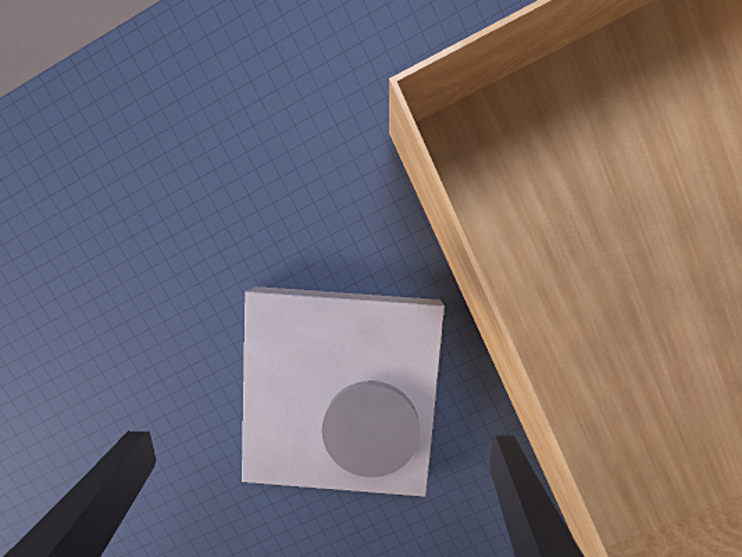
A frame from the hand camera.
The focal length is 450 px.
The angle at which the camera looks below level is 83°.
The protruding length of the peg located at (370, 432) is 0.6 cm.
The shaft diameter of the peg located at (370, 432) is 4.6 cm.
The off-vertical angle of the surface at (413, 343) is 90°.
